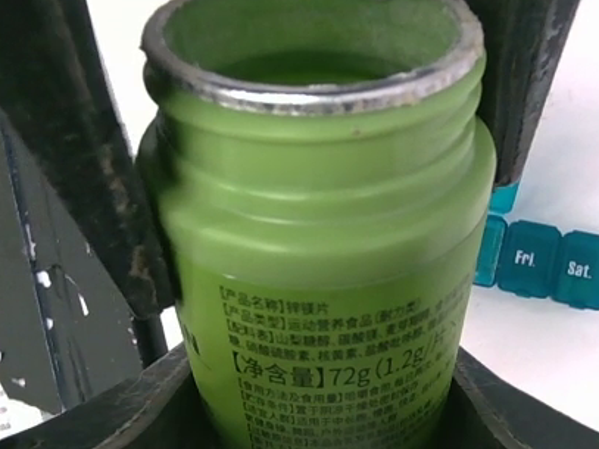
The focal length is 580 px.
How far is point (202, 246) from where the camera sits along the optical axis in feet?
0.224

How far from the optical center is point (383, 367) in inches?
3.05

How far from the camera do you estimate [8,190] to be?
0.400 metres

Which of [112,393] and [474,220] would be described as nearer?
[474,220]

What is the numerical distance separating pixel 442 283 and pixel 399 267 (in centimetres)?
1.0

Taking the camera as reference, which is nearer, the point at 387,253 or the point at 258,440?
the point at 387,253

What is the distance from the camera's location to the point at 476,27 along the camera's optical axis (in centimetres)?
7.1

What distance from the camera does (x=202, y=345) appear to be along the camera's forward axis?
83 mm

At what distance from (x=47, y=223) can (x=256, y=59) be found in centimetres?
34.4

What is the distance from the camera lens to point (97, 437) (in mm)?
78

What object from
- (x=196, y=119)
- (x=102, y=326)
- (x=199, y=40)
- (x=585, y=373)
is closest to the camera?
(x=196, y=119)

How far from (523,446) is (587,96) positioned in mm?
305

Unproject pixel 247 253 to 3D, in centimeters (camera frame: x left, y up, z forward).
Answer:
(0.6, -0.3, 6.5)

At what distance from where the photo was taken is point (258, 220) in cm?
6.5

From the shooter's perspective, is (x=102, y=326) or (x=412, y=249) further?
(x=102, y=326)

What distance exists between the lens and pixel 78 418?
8.7 centimetres

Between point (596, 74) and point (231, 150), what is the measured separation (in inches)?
12.86

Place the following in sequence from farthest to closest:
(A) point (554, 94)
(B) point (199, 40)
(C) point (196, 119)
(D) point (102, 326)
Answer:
(D) point (102, 326) > (A) point (554, 94) > (B) point (199, 40) > (C) point (196, 119)

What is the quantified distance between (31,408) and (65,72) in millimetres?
386

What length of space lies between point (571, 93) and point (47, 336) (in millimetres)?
358

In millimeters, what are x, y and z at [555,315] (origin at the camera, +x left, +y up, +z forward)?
(-145, -52, 314)

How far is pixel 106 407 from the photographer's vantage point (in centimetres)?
9.2

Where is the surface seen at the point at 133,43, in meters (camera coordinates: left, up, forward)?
(0.108, 0.118, 0.395)
